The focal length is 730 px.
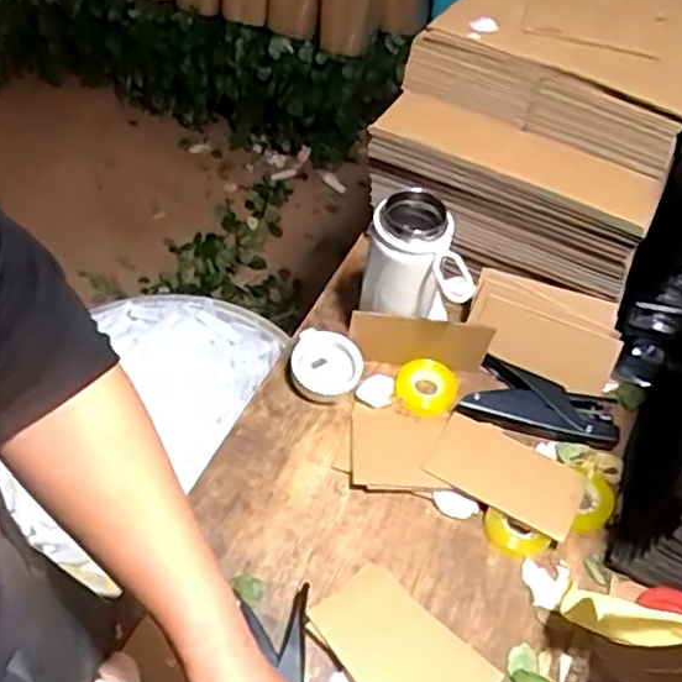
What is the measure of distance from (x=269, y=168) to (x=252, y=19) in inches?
17.00

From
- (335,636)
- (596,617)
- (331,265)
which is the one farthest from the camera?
(331,265)

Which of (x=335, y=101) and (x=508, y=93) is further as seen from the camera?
(x=335, y=101)

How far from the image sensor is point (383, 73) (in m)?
2.179

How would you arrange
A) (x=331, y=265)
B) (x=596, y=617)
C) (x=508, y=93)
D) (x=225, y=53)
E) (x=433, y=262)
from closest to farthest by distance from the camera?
(x=596, y=617) → (x=433, y=262) → (x=508, y=93) → (x=331, y=265) → (x=225, y=53)

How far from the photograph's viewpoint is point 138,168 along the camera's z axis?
2176 millimetres

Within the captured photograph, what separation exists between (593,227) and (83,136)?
1938 millimetres

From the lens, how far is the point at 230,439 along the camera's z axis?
688 mm

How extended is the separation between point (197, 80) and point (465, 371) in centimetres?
177.8

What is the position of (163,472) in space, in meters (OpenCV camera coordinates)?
(-0.105, 0.078, 0.435)

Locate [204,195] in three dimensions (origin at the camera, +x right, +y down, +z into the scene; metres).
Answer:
(-0.401, -0.426, 2.148)

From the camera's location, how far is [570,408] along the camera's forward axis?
2.326 feet

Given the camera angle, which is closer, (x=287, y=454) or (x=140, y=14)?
(x=287, y=454)

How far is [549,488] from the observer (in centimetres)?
65.5

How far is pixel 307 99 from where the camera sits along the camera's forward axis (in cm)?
215.6

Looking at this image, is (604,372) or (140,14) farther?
(140,14)

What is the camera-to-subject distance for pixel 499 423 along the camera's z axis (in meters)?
0.713

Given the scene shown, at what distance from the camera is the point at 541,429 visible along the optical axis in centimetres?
70.5

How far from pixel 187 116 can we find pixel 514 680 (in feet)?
6.821

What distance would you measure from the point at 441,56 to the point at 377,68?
59.40 inches

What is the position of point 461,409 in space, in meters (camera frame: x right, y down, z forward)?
(0.118, 0.067, 0.718)

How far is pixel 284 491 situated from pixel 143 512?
254 millimetres

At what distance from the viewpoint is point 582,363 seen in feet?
2.484
